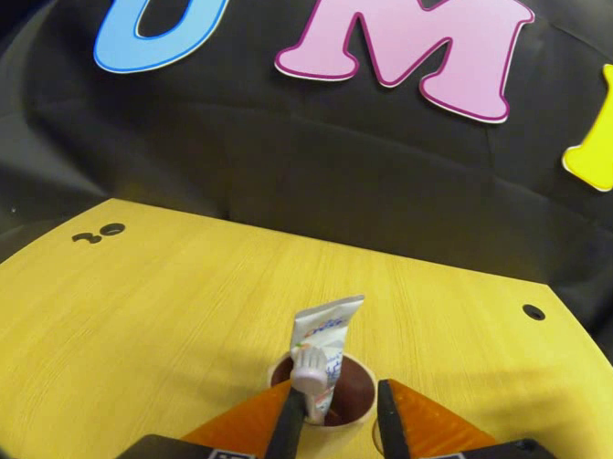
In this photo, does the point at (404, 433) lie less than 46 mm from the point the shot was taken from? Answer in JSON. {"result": false}
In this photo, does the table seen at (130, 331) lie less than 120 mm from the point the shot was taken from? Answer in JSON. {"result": false}
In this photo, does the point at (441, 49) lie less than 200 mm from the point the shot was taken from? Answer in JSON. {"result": false}
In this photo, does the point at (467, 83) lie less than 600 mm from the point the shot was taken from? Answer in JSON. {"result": true}
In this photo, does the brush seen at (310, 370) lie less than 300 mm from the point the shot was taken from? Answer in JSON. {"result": true}
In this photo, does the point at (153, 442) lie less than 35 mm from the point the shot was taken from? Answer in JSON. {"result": false}
